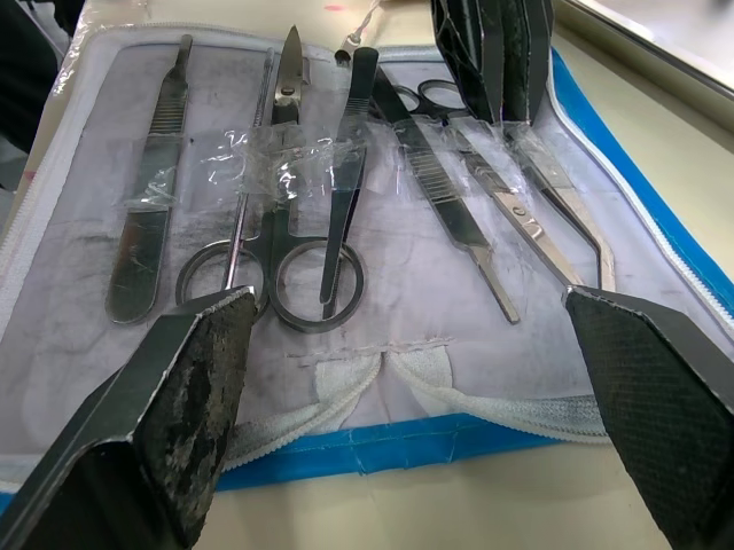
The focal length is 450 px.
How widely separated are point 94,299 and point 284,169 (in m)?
0.058

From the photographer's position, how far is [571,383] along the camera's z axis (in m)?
0.094

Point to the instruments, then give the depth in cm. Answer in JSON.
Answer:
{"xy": [343, 183], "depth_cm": 12.3}

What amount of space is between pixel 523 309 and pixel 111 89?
5.70 inches

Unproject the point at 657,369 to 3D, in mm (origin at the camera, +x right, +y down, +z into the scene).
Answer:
(44, 15, 69)

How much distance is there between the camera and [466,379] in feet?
0.312

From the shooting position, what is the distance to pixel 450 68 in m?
0.156

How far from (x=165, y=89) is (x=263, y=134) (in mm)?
42

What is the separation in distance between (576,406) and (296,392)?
5.6cm

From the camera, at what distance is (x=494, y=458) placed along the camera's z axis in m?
0.087

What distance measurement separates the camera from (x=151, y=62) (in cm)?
16.1

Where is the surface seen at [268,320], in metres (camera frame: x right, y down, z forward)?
(-0.022, 0.011, 0.101)

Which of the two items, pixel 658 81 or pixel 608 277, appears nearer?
pixel 608 277

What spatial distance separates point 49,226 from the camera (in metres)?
0.111

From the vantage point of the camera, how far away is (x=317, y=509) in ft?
0.263

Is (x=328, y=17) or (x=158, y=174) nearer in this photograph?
(x=158, y=174)

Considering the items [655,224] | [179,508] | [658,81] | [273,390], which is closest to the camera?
[179,508]

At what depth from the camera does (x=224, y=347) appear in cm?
8.3
